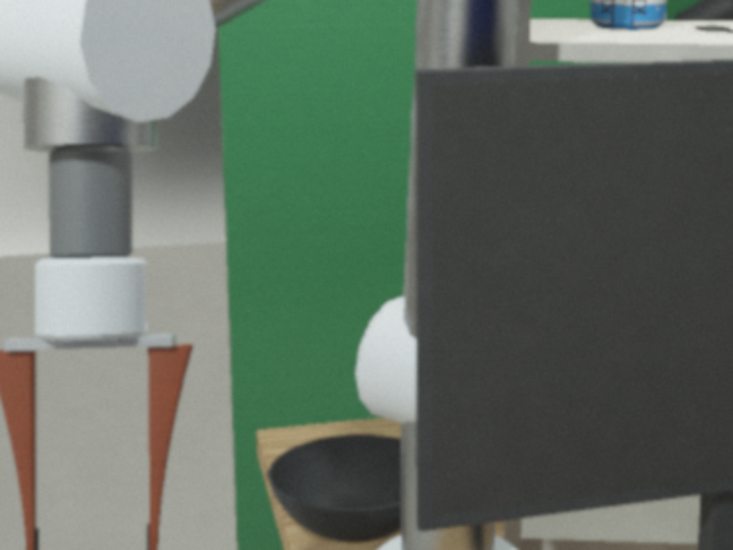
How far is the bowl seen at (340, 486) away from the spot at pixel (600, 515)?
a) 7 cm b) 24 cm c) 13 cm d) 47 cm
b
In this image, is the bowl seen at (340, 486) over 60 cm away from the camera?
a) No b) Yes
b
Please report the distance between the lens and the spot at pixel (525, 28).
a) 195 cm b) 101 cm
b
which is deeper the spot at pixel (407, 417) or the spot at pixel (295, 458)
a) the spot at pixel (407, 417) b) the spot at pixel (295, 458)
b
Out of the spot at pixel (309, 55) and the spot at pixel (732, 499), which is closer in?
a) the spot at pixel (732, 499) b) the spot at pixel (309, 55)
a
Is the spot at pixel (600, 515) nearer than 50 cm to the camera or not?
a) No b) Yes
a
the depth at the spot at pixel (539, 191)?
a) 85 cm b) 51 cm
a
